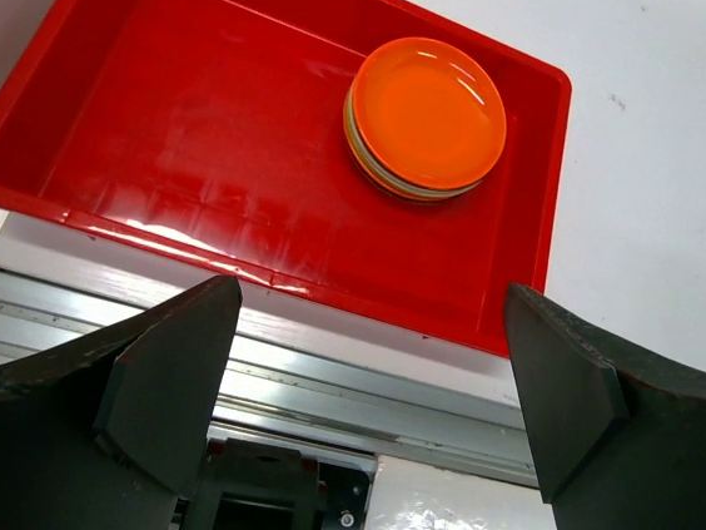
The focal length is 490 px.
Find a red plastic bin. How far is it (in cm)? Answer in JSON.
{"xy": [164, 119], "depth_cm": 43.3}
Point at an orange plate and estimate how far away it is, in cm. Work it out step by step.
Location: (428, 107)
Endpoints: (370, 54), (487, 171)
Size in the image = √((487 − 370)² + (171 − 54)²) = 165 px
Real size ≈ 14.8 cm
Depth = focal length × real size / size in the image = 490 × 14.8 / 165 = 44.0 cm
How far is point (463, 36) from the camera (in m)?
0.46
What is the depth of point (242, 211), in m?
0.43
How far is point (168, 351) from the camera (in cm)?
10.3
